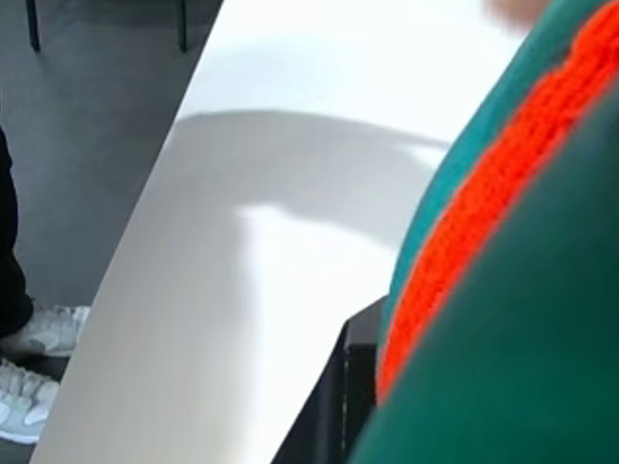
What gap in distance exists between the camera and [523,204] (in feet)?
0.200

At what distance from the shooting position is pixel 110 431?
0.920 feet

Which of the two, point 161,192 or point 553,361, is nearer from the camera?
point 553,361

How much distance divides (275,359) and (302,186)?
4.47 inches

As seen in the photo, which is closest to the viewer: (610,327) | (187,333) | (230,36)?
(610,327)

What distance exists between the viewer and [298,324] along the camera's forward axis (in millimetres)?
309

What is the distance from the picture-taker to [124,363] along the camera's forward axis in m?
0.304

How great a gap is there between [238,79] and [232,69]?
0.014m

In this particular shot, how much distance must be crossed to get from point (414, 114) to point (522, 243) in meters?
0.375

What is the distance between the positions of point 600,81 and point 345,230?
0.968ft

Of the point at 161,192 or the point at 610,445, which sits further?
the point at 161,192

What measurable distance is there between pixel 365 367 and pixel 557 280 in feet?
0.083

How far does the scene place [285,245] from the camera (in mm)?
349

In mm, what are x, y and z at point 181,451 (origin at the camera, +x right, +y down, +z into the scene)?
(-44, 75, 268)

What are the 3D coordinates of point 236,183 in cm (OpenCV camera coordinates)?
(-3.6, -2.4, 39.2)

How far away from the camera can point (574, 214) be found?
57 mm

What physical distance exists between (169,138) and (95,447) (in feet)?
0.652

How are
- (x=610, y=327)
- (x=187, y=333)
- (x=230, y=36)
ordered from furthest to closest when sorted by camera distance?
(x=230, y=36), (x=187, y=333), (x=610, y=327)

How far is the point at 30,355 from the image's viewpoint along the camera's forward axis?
1.098 meters

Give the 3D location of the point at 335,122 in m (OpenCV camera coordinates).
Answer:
(0.015, -0.060, 0.429)

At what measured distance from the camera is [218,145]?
1.381 feet

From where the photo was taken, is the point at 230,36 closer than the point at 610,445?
No

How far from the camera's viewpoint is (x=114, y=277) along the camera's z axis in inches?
13.40
